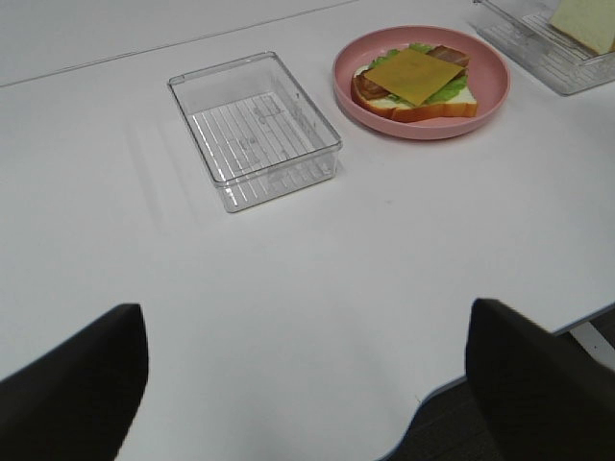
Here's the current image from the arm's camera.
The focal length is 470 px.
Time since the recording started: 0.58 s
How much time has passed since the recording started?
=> 0.58 s have passed since the recording started.
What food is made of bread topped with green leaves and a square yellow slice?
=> An open sandwich
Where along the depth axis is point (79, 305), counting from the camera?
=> 0.41 m
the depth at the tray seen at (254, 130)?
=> 0.55 m
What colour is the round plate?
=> The round plate is pink.
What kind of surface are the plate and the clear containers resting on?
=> A white tabletop
